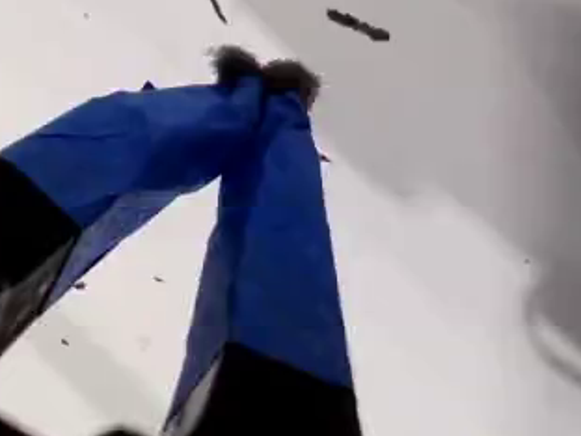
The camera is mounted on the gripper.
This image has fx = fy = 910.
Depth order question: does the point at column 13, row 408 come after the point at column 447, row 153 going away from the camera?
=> yes
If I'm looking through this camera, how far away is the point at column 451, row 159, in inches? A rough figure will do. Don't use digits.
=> eight inches
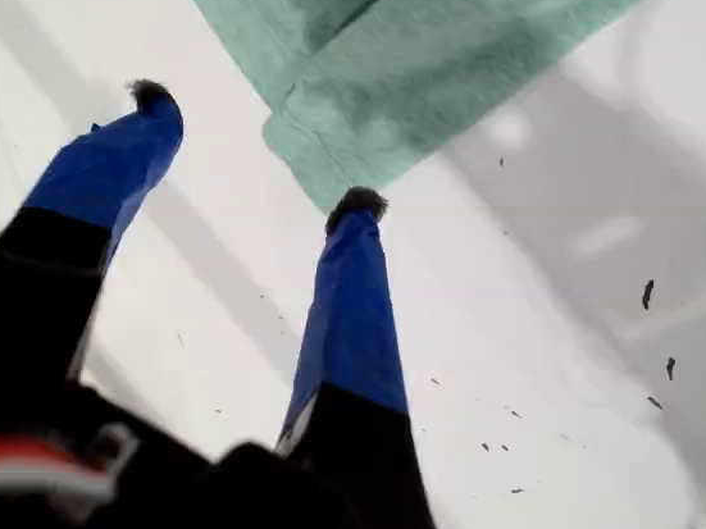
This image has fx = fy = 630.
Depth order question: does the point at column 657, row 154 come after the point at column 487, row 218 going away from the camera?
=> no
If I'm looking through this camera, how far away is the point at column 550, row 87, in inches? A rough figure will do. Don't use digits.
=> eight inches
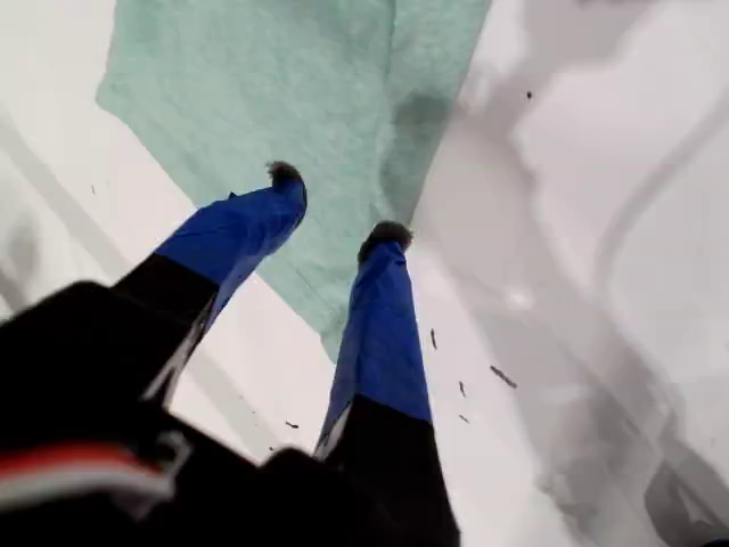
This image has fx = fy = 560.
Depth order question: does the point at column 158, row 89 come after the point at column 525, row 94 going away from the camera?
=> yes
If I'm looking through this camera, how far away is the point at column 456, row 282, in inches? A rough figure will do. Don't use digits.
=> twelve inches
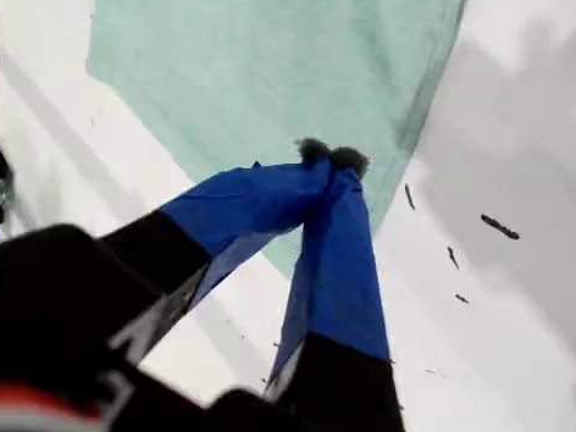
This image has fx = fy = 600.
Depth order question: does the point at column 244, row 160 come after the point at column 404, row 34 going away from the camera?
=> yes
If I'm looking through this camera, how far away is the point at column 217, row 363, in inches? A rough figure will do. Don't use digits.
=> fifteen inches
